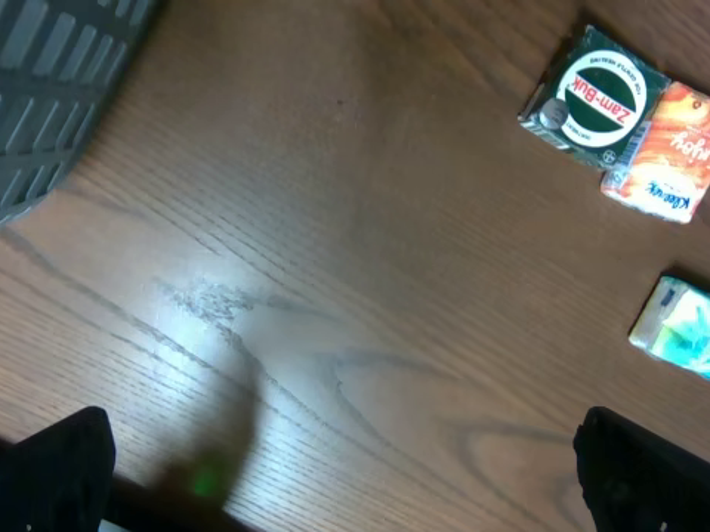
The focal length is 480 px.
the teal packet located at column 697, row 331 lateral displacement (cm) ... 24 right
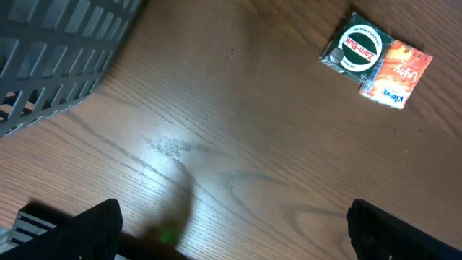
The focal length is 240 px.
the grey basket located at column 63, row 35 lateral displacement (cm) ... 12 left
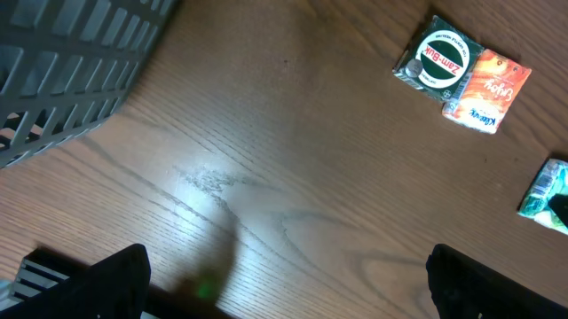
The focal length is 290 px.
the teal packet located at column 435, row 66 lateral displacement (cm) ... 15 right
